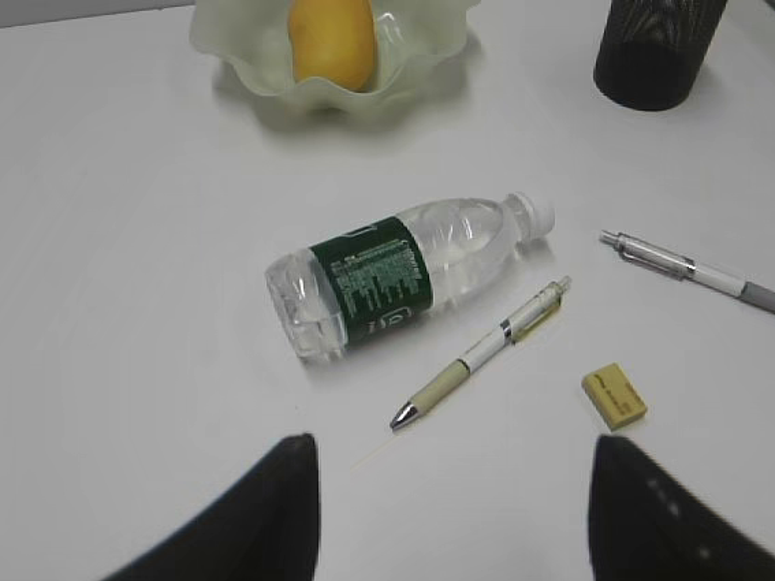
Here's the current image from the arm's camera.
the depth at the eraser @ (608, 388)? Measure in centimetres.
37.5
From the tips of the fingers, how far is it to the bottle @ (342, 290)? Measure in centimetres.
24.7
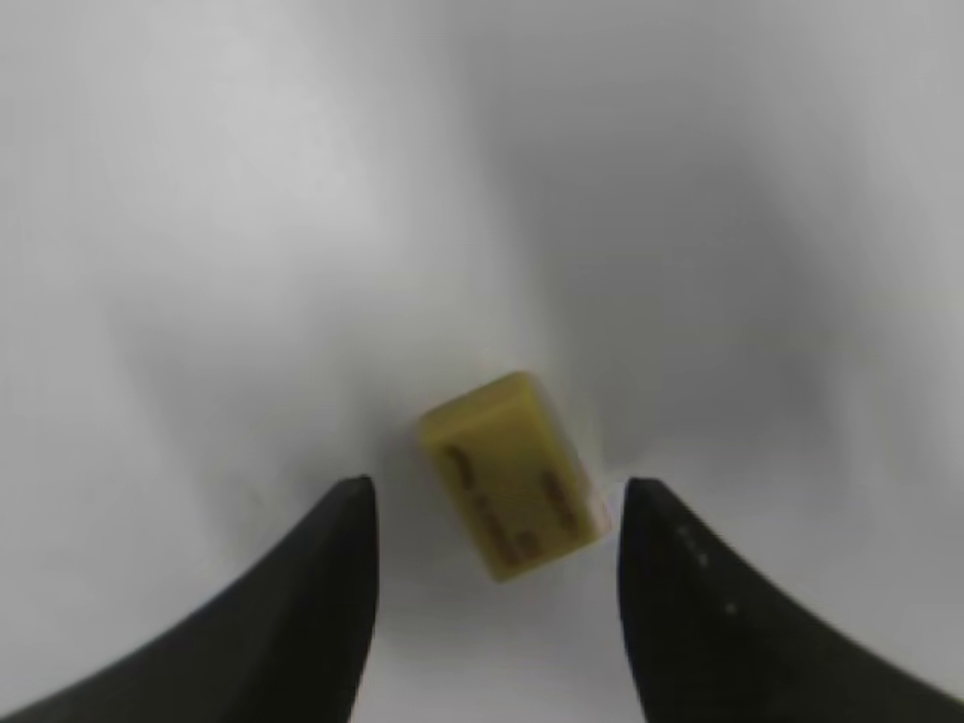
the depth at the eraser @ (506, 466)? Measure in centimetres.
13.0
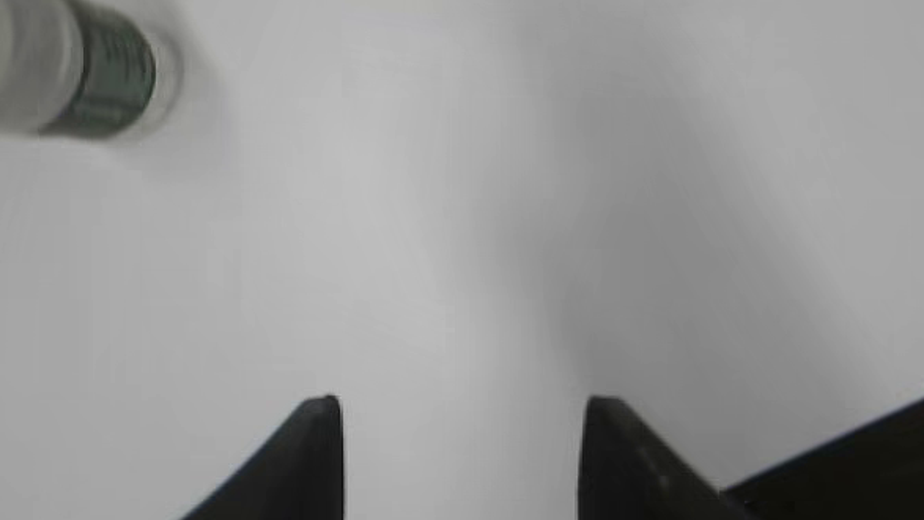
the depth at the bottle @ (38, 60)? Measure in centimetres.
24.6
